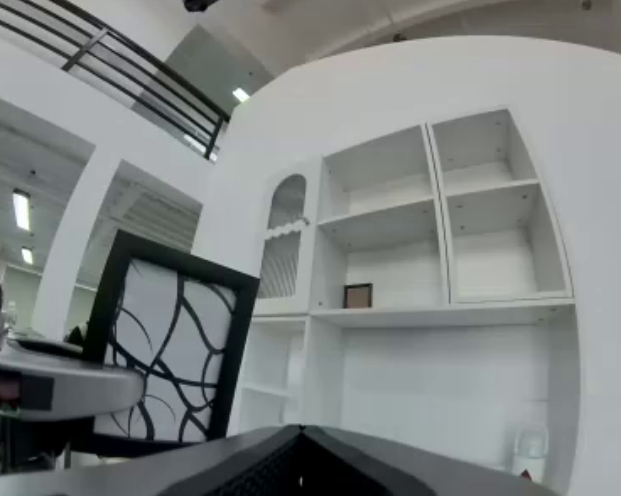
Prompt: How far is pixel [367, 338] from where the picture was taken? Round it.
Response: 0.9 metres

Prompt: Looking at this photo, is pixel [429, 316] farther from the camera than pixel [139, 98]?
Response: no

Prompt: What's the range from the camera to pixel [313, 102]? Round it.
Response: 1.8 metres

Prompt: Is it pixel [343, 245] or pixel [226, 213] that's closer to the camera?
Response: pixel [343, 245]

